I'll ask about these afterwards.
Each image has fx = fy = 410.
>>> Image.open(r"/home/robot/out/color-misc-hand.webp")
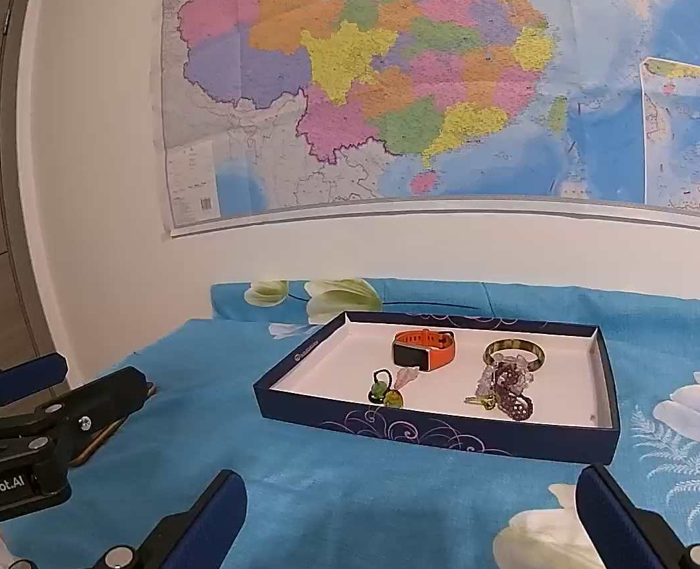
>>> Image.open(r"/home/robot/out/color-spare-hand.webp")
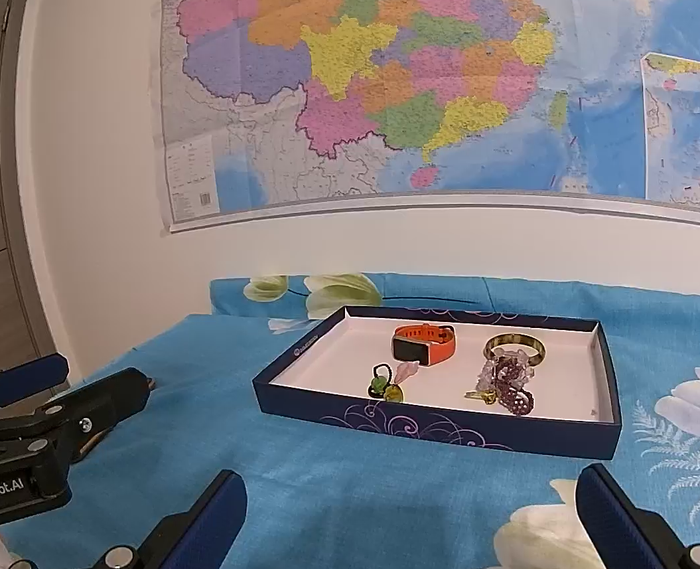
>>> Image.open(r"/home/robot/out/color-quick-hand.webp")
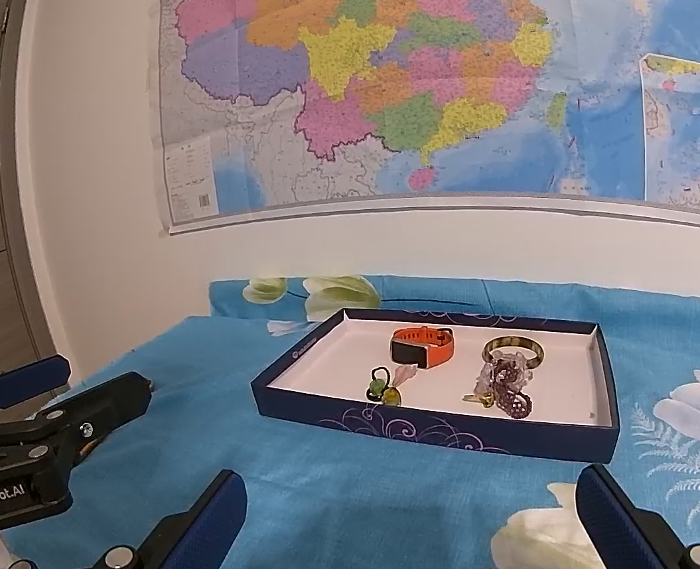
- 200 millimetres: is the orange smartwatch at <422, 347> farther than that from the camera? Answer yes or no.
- Yes
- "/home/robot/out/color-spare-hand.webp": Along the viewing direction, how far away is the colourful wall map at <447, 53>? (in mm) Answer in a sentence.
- The estimated depth of the colourful wall map at <447, 53> from the camera is 444 millimetres.
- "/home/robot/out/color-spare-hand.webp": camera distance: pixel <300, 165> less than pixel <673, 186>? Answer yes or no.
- No
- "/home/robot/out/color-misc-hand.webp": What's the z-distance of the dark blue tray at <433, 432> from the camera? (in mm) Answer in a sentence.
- The range from the camera to the dark blue tray at <433, 432> is 274 millimetres.
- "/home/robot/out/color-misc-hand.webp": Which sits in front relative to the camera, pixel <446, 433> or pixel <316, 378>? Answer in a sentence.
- Between pixel <446, 433> and pixel <316, 378>, the lens is nearest to pixel <446, 433>.
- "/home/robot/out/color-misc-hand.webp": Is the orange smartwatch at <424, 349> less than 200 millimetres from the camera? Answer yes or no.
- No
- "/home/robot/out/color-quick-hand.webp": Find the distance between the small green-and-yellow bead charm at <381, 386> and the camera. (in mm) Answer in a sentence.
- The small green-and-yellow bead charm at <381, 386> is at a depth of 350 millimetres.
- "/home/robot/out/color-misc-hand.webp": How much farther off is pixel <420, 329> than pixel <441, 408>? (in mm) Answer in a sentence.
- With pixel <441, 408> set to zero depth, pixel <420, 329> sits at 135 millimetres.
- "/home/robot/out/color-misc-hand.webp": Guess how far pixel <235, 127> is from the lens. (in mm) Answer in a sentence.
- From the look of it, pixel <235, 127> is 621 millimetres from the camera.
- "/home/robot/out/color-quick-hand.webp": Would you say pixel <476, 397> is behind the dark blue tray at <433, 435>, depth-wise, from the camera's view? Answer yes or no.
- Yes
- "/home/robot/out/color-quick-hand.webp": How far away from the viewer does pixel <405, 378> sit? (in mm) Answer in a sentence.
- Relative to the camera, pixel <405, 378> sits at a depth of 370 millimetres.
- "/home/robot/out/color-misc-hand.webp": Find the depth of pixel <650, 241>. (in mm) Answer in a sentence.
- The camera is separated from pixel <650, 241> by 396 millimetres.
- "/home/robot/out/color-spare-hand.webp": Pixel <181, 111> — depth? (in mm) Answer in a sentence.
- The distance between the lens and pixel <181, 111> is 663 millimetres.
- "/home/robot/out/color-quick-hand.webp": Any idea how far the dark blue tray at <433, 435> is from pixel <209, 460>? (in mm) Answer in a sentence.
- The vector from the dark blue tray at <433, 435> to pixel <209, 460> has a length of 180 millimetres.
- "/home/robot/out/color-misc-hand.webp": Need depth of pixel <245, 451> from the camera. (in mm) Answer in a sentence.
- Pixel <245, 451> sits 304 millimetres from the camera.
